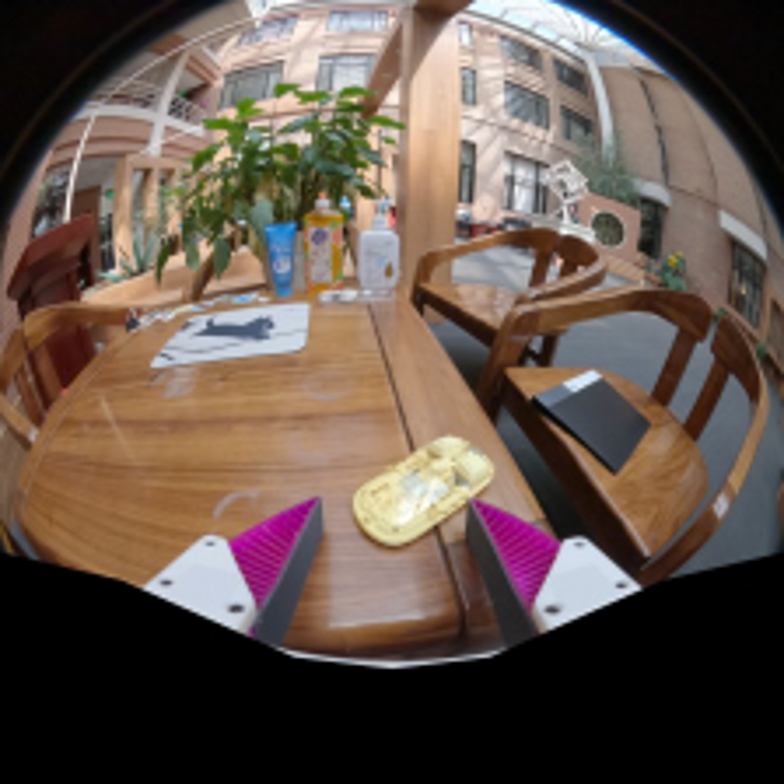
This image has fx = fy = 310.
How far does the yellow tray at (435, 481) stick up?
roughly 0.8 in

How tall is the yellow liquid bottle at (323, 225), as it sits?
roughly 6.6 in

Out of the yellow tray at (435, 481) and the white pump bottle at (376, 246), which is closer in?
the yellow tray

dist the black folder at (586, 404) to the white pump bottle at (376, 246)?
roughly 22.1 in

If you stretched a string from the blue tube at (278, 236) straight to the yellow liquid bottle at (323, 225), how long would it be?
roughly 3.9 in

